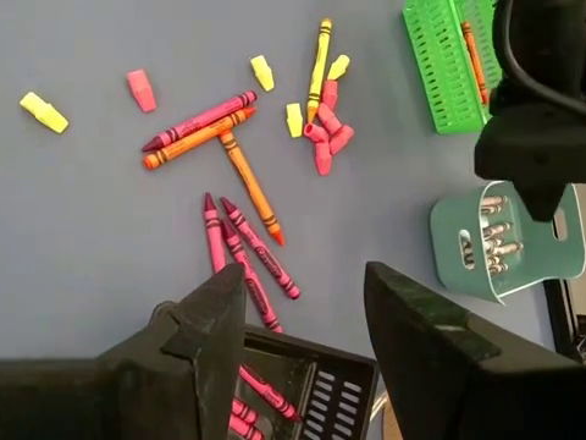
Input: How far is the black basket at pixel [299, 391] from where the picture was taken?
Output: About 28.4cm.
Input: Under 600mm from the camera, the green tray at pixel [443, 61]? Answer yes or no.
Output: Yes.
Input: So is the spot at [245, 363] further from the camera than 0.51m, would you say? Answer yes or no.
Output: No.
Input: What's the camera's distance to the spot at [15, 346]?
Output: It's 20.4cm away.
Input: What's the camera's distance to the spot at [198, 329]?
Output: Estimated at 6.8cm.
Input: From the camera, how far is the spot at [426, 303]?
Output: 8.0cm or so.
